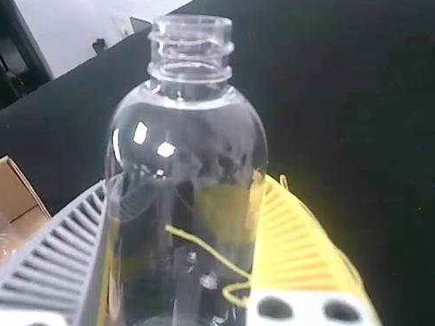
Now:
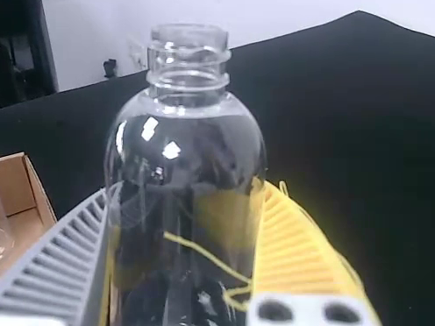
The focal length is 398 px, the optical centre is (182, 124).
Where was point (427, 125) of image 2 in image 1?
[414, 18]
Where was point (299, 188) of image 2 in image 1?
[292, 118]
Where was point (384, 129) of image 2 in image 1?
[370, 34]
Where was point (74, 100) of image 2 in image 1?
[59, 90]
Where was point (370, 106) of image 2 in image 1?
[353, 14]
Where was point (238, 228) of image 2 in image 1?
moved
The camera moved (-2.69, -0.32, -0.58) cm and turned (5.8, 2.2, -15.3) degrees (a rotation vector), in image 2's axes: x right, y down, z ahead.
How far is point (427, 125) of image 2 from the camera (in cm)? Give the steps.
Match in image 1: (414, 18)
Lens distortion: small
Without the rotation = (414, 18) rotated by (-5.8, -2.2, 15.3) degrees = (405, 122)
Shift in x = 405 - 427 = -22 px
Pixels from centre = 405 - 182 = 223 px
Depth = (focal length * move right - pixels from centre * move ahead) / shift = (398 * (-2.69) - 223 * (-0.58)) / (-22) = (-1070.62 - (-129.34)) / (-22) = -941.28 / (-22) = 42.8 cm
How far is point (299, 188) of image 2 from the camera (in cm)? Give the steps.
Match in image 1: (292, 118)
Lens distortion: small
Without the rotation = (292, 118) rotated by (-5.8, -2.2, 15.3) degrees = (269, 185)
Shift in x = 269 - 299 = -30 px
Pixels from centre = 269 - 182 = 87 px
Depth = (focal length * move right - pixels from centre * move ahead) / shift = (398 * (-2.69) - 87 * (-0.58)) / (-30) = (-1070.62 - (-50.46)) / (-30) = -1020.16 / (-30) = 34.0 cm
